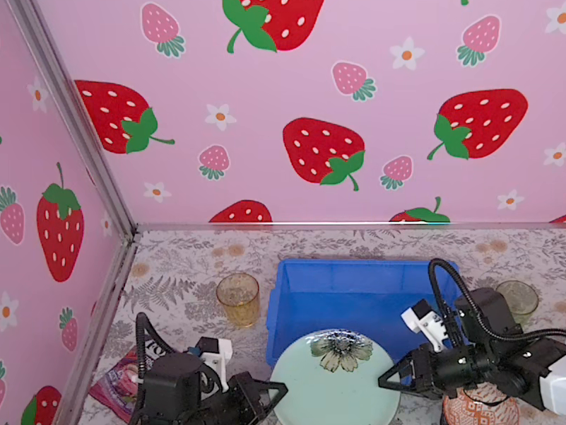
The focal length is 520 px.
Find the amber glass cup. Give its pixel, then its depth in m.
(239, 302), 0.977 m
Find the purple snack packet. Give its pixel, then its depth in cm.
(117, 389), 94.8 cm
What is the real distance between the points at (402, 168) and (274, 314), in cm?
45.0
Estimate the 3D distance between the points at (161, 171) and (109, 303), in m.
0.318
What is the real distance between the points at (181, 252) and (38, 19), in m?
0.516
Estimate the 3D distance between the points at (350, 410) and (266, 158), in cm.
61.9
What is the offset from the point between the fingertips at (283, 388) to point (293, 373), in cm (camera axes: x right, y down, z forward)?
1.2, -1.8, 2.8
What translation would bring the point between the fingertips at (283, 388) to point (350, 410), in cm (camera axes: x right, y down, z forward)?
10.2, 3.0, -1.4
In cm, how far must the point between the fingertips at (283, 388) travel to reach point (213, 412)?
14.1
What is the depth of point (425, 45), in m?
0.948
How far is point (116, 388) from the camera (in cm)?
94.8
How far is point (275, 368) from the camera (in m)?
0.799
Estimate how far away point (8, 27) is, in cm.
85.3
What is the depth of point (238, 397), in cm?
69.6
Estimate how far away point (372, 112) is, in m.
1.047
